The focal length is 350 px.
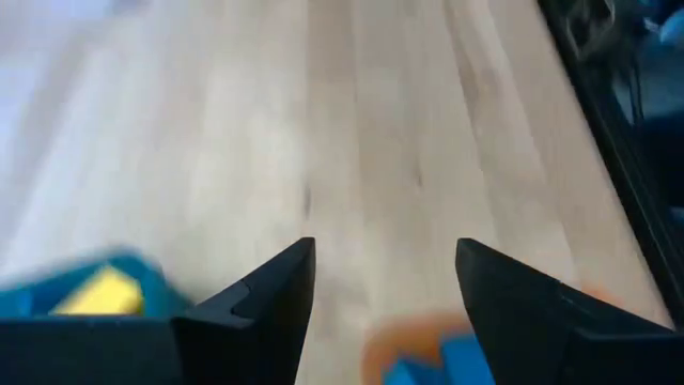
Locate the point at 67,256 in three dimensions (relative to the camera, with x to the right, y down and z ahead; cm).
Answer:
(-20.9, 4.5, 25.8)

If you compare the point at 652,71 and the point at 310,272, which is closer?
the point at 310,272

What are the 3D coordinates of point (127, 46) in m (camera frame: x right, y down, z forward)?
(-0.224, -0.154, 0.353)

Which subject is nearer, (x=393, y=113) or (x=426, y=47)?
(x=393, y=113)

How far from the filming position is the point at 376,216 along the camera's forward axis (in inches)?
10.01

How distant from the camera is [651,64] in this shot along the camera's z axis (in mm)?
252

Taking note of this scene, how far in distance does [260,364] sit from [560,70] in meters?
0.346

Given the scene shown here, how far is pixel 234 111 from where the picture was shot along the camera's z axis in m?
0.307

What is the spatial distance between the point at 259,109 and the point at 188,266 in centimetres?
14.5

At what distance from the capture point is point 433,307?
8.72 inches

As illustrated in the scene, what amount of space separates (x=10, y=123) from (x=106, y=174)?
0.126 m

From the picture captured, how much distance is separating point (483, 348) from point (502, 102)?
0.255 metres

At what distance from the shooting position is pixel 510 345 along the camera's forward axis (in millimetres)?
76

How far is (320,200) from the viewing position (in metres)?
0.264

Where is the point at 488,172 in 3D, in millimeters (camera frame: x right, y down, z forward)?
(110, -18, 264)

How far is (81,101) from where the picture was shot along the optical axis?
1.068ft

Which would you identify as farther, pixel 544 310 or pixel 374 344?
pixel 374 344

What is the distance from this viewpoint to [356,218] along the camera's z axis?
10.03 inches

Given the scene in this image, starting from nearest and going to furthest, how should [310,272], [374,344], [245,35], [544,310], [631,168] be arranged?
1. [544,310]
2. [310,272]
3. [374,344]
4. [631,168]
5. [245,35]

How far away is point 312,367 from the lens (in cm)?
21.1

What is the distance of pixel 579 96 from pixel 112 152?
1.315ft

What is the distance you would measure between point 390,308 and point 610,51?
26.1cm

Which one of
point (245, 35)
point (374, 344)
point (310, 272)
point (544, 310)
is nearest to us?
point (544, 310)
